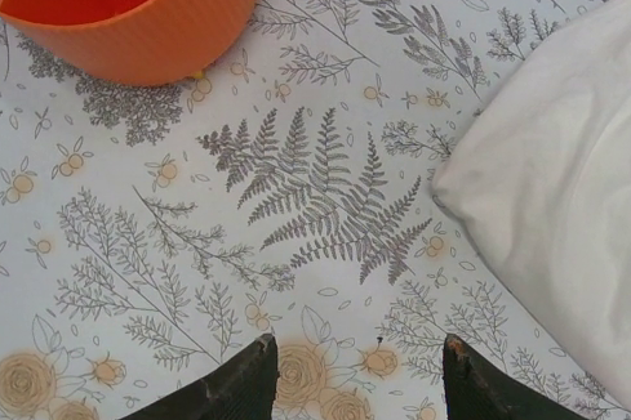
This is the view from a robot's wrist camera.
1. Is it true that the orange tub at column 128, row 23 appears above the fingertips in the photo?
Yes.
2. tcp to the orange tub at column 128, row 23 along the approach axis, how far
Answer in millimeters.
160 millimeters.
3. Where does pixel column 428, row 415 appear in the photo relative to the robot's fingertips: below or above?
Below.
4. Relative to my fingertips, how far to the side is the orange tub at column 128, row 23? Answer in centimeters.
10.9 centimeters to the left.
